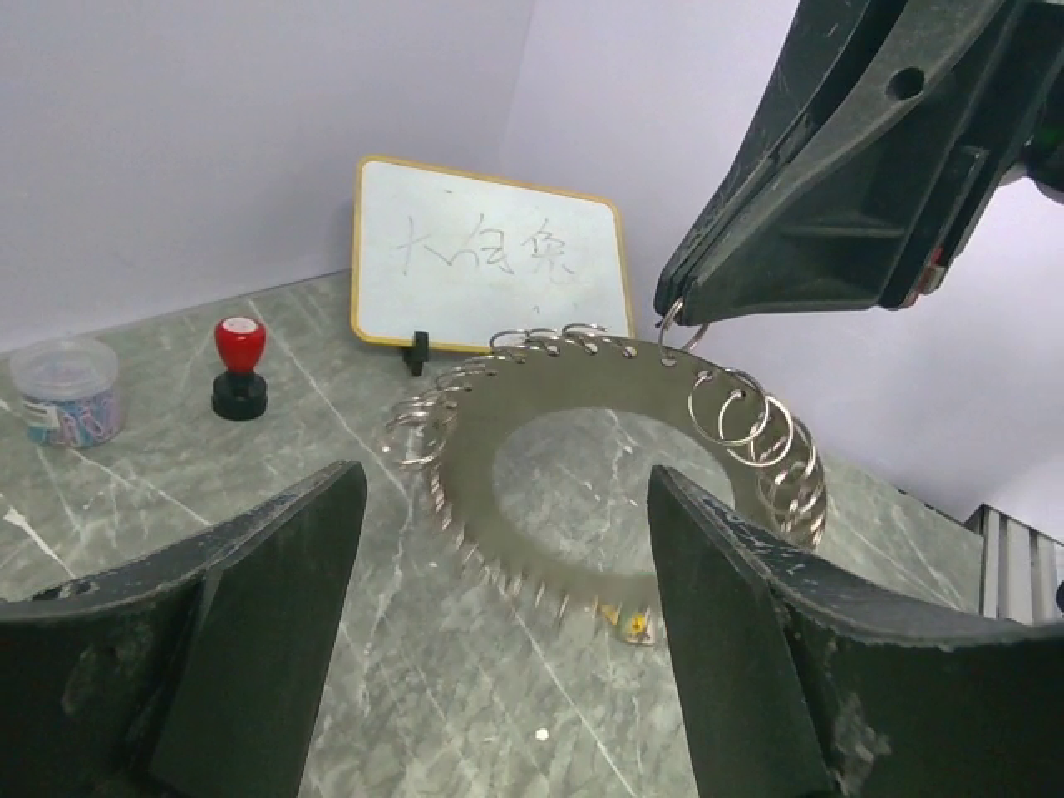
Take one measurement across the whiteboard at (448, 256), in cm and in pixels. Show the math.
True span ≈ 29.9 cm
Edges: (352, 248), (625, 272)
Span in pixels = √((625 − 352)² + (272 − 248)²) = 274 px
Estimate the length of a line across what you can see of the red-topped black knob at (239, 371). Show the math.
True span ≈ 8.1 cm
Edges: (239, 316), (239, 419)
Span in pixels = 419 − 316 = 103 px
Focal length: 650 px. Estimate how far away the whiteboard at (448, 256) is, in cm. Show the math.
Depth = focal length × true span ÷ span in pixels = 650 × 29.9 ÷ 274 = 70.9 cm
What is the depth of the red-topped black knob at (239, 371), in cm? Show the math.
Depth = focal length × true span ÷ span in pixels = 650 × 8.1 ÷ 103 = 51.1 cm
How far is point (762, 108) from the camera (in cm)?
18.2
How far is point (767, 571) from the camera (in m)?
0.09
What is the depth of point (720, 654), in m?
0.10
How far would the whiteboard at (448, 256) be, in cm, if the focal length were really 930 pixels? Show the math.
Depth = focal length × true span ÷ span in pixels = 930 × 29.9 ÷ 274 = 101.5 cm
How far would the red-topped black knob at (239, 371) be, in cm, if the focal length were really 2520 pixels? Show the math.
Depth = focal length × true span ÷ span in pixels = 2520 × 8.1 ÷ 103 = 198.2 cm
